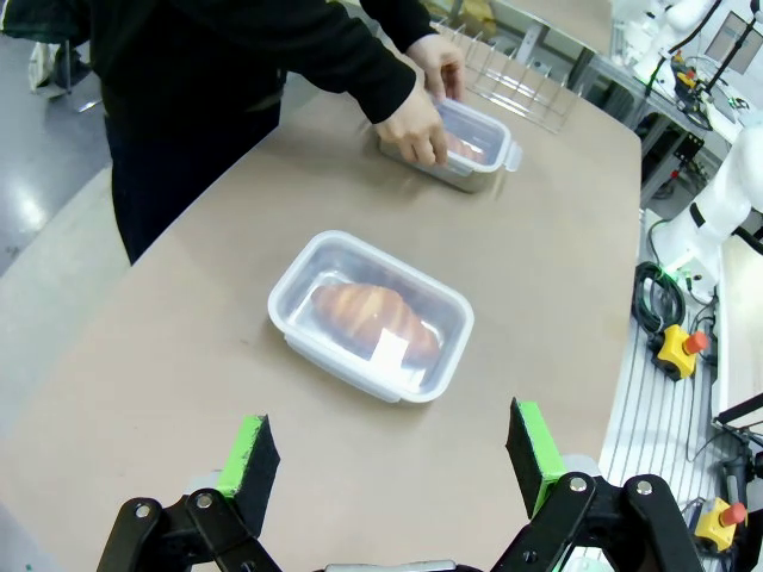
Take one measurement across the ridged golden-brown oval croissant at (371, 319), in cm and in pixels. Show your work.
Physical size ≈ 12.8 cm
Edge pixels: (314, 308), (430, 331)
Size in pixels = √((430 - 314)² + (331 - 308)²) = 118 px
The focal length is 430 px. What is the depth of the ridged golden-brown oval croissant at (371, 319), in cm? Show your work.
Depth = focal length × physical size / size in pixels = 430 × 12.8 / 118 = 46.6 cm
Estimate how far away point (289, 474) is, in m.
0.385
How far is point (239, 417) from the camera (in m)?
0.400
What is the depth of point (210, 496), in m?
0.092
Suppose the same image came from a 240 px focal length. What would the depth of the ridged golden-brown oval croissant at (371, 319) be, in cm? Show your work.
Depth = focal length × physical size / size in pixels = 240 × 12.8 / 118 = 26.0 cm
